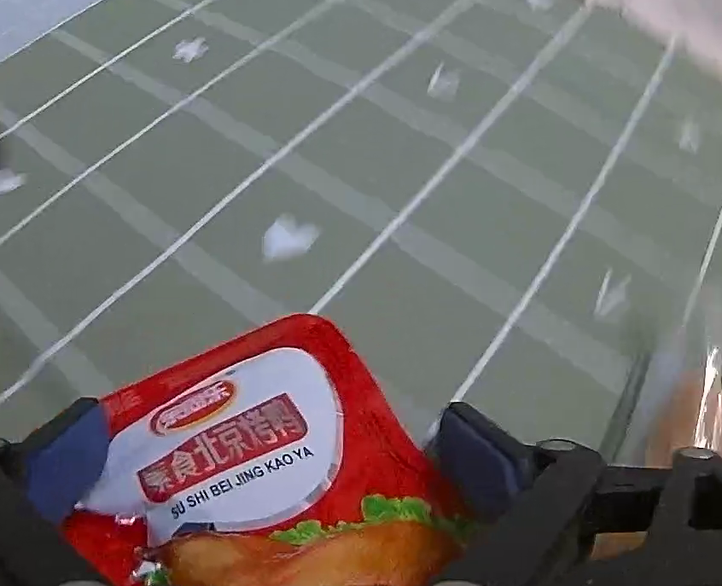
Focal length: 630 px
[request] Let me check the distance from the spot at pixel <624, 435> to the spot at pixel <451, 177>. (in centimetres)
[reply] 9.8
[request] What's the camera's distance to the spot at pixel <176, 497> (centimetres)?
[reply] 12.0
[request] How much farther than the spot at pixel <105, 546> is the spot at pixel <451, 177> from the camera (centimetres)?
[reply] 8.9
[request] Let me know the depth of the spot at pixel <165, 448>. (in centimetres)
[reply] 12.5
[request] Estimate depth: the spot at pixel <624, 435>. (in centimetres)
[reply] 16.0
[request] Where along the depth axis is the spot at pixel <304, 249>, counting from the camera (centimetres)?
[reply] 18.3
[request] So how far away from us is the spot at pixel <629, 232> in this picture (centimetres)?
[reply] 19.9
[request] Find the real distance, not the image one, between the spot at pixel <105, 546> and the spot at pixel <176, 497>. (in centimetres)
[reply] 1.9
